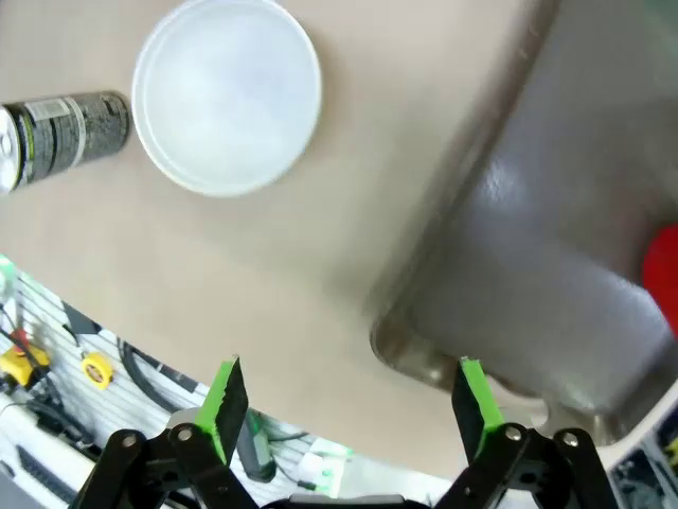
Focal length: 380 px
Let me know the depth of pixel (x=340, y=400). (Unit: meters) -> 0.32 meters
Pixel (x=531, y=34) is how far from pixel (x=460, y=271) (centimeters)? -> 17 centimeters
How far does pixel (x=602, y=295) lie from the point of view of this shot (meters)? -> 0.25 meters
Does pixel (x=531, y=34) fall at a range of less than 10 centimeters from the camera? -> no
